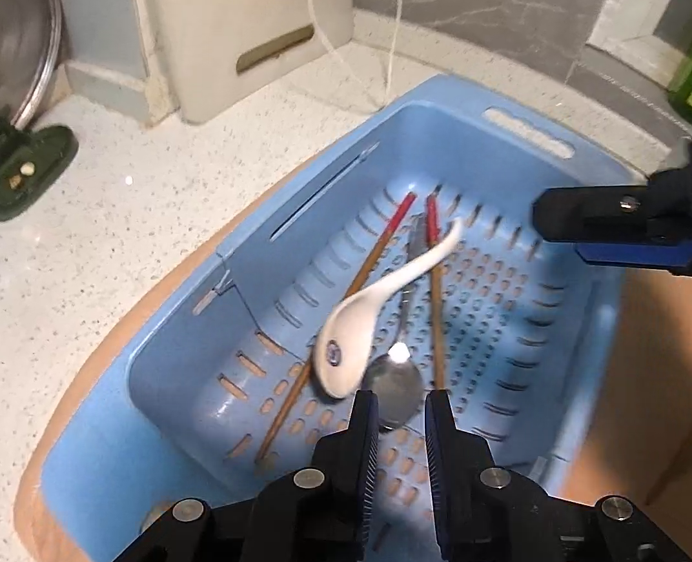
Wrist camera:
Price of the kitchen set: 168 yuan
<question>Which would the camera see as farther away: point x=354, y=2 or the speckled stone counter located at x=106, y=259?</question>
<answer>The farther one is point x=354, y=2.</answer>
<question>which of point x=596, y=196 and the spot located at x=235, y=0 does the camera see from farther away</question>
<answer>The spot located at x=235, y=0 is more distant.</answer>
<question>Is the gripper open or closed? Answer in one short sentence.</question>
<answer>The gripper is open, with a gap between its fingers.</answer>
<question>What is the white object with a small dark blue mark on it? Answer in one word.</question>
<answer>spoon</answer>
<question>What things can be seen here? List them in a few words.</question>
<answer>basket, two spoons, chopsticks, counter, gripper</answer>
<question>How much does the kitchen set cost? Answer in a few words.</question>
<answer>168 yuan</answer>
